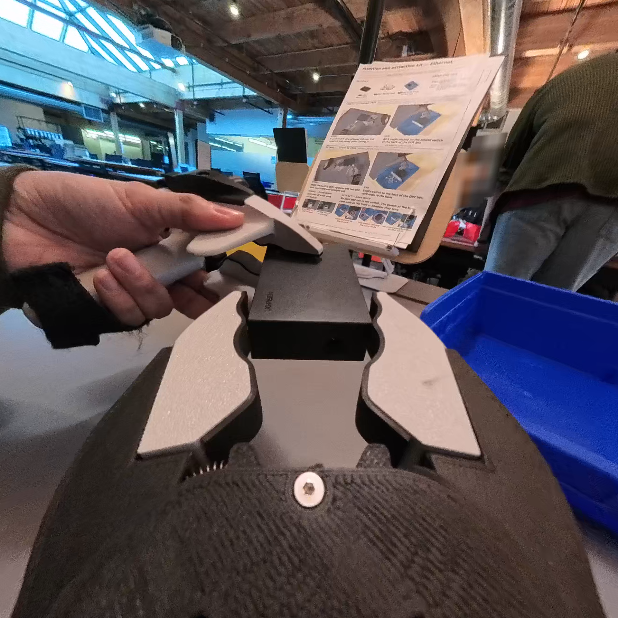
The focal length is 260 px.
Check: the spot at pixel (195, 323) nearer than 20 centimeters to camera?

Yes.

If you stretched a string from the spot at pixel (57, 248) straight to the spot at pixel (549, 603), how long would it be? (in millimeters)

Around 223 millimeters.

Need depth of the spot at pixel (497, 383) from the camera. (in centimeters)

Around 31.0 centimeters.

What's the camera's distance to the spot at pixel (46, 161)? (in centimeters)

Around 423.5 centimeters.

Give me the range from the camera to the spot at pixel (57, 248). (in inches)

Around 5.8 inches.

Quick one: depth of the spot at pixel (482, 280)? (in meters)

Around 0.411 meters.

